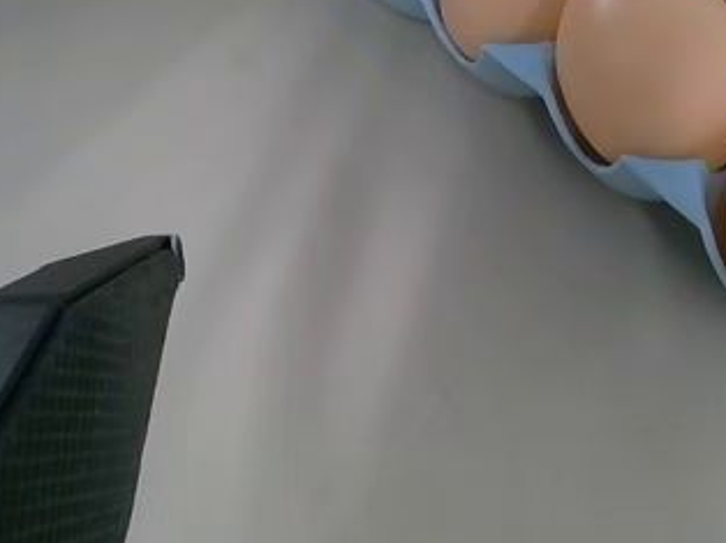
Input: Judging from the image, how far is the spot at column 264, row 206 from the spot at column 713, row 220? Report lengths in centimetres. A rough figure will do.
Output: 12 cm
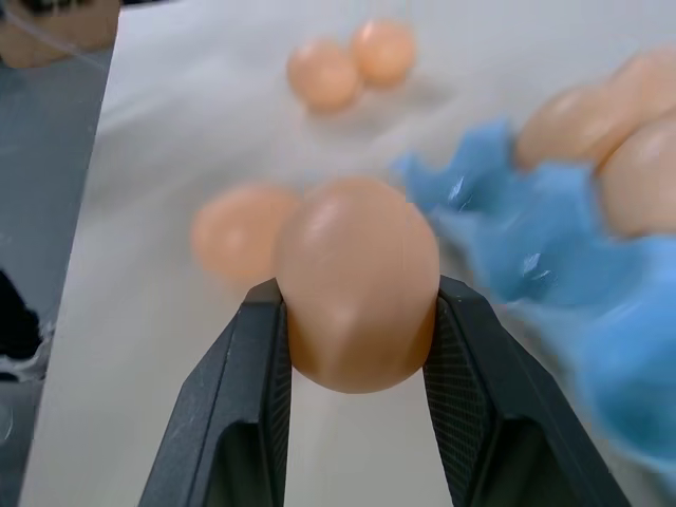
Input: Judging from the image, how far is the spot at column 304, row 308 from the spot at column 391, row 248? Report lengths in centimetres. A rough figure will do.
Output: 2 cm
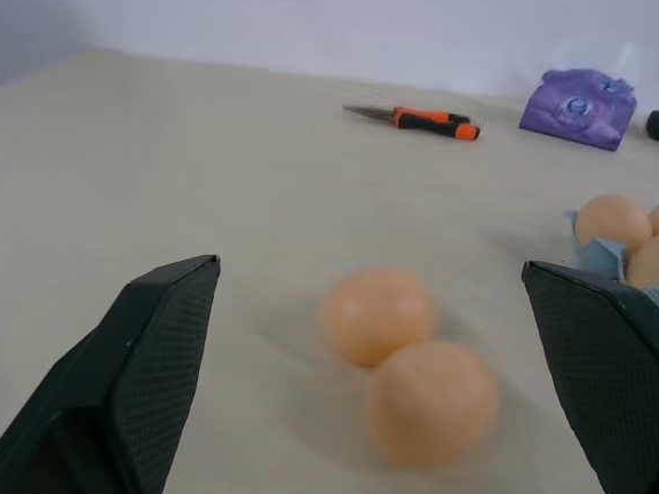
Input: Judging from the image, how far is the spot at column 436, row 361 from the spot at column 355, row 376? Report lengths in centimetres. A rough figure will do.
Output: 4 cm
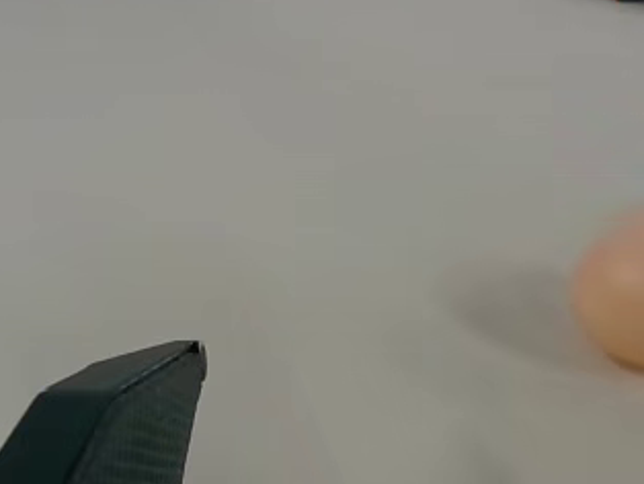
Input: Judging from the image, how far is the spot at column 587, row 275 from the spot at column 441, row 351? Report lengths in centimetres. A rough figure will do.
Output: 4 cm
